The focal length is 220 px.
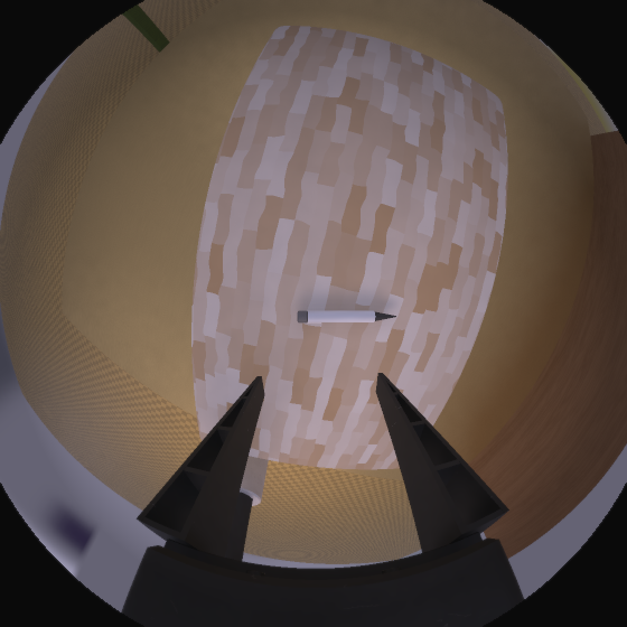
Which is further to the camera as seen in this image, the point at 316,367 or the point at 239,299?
the point at 316,367

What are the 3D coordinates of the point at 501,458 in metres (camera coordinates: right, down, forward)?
(0.433, 0.335, 0.299)

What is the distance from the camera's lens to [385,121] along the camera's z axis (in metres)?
0.166

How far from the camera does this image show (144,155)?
167 mm

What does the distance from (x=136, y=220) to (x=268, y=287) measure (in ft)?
0.635

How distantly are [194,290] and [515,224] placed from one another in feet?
1.359

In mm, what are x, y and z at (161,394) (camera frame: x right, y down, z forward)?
(-224, 120, 259)

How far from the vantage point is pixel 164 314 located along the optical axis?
0.736ft

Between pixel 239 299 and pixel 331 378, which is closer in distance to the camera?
pixel 239 299

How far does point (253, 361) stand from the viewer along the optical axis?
0.787ft

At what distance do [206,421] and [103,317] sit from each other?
0.223 metres

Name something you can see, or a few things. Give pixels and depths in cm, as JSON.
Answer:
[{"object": "marker", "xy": [342, 316], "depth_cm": 21.4}]

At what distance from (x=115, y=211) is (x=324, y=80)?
0.991 ft

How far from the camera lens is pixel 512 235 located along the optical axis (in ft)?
0.646

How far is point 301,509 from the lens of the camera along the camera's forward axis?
134.0cm

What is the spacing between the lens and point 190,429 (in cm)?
106.2

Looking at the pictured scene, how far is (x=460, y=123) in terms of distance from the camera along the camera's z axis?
0.517 ft
